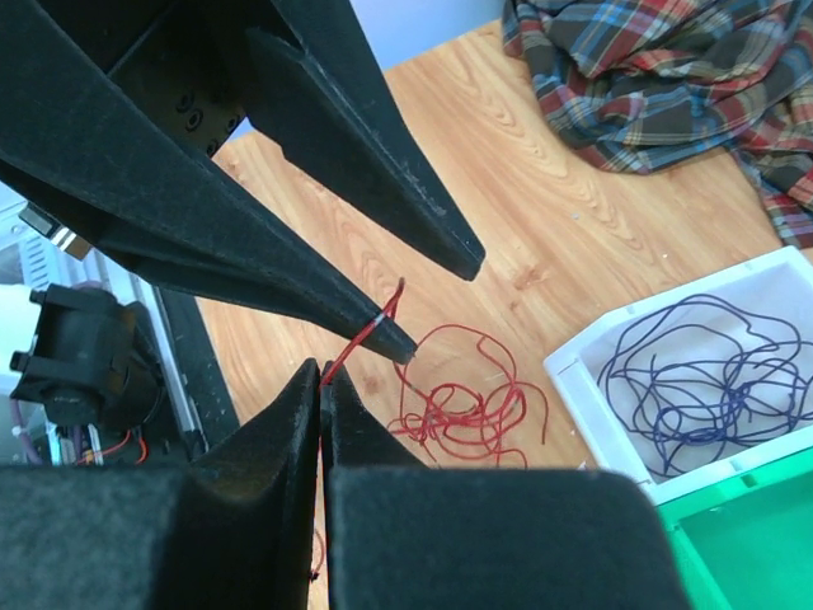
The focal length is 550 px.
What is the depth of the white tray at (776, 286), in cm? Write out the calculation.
Actual span ~ 12.3 cm
Edges: (689, 282), (757, 466)
Span in the image = sqrt((757 - 689)**2 + (466 - 282)**2) = 196 px
Depth = focal length * actual span / span in the image = 550 * 12.3 / 196 = 34.5 cm
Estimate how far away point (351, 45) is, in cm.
10.8
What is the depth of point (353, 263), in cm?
52.6
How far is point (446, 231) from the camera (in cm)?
12.9
